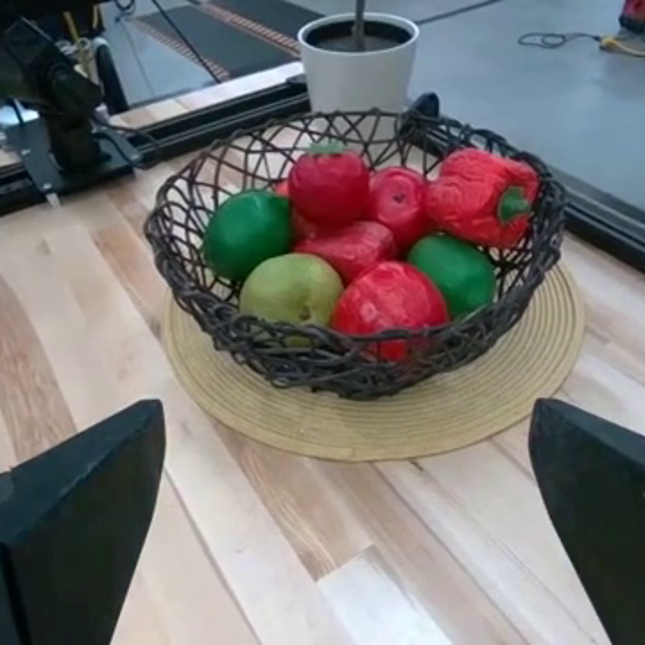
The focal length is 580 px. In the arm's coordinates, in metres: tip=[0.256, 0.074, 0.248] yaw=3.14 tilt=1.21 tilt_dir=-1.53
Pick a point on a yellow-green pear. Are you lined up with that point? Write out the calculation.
Yellow-green pear: at (292, 285)
Going straight down, the gripper lands: below the image
Gap right in the image ≈ -0.031 m
Gap up in the image ≈ 0.268 m
Image right, in the arm's axes = (cos(yaw), sin(yaw)) = (cos(3.14), sin(3.14)) = (-1.000, 0.002)
Image up, in the arm's axes = (-sin(yaw), cos(yaw)) = (-0.002, -1.000)
Move = gap right × image right + gap up × image up = -0.031 × (-1.000, 0.002) + 0.268 × (-0.002, -1.000) = (0.030, -0.268) m
New position = tip + move = (0.256, 0.074) + (0.030, -0.268) = (0.286, -0.194) m
Distance to move = √(0.030² + (-0.268)²) = 0.270 m
Lined up (within 0.02 m)? 0.270 ≥ 0.02, so no
